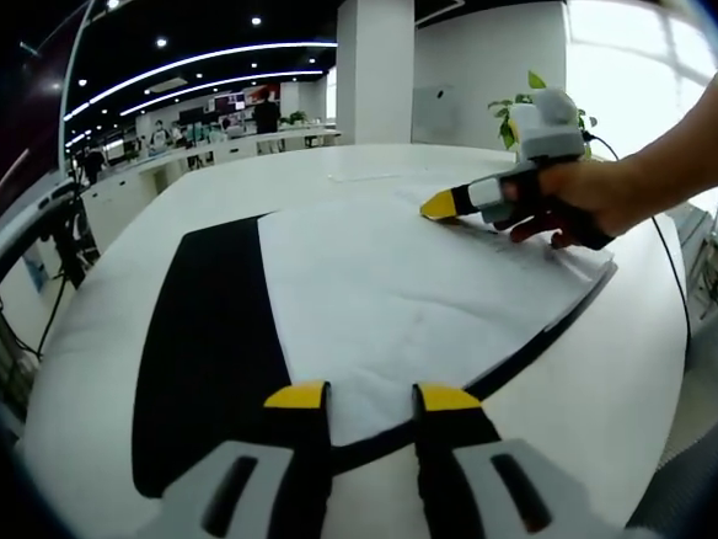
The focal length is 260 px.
How much distance separates the camera from the spot at 263,255? A rough figure will do.
=> 241 millimetres
Compared with the spot at 353,231, is the spot at 349,51 closer to the camera?
=> No
depth from camera for the spot at 454,410
A rough figure will do.
=> 78 millimetres
